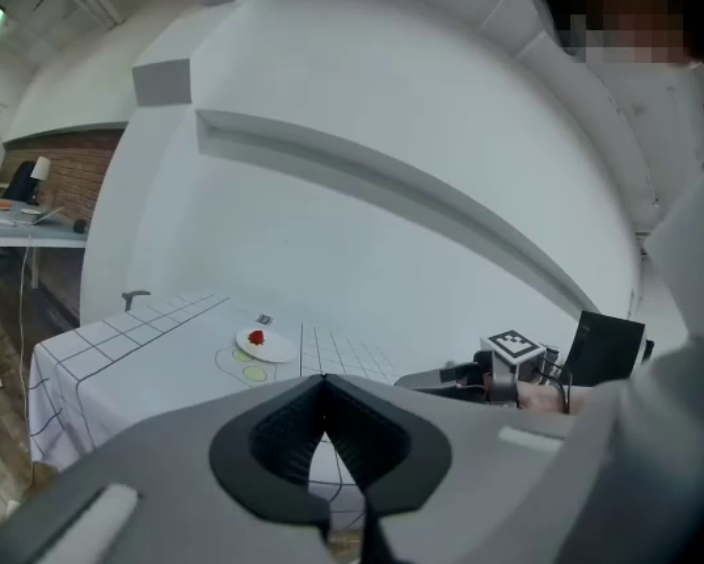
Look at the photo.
1. How far is the spot at (438, 151) from me, looking through this camera (centimeters)?
approx. 66.4 centimetres
2. Point to the plate, then give the depth in centimeters. Not visible? Then just say null.
(266, 341), 42.8 centimetres
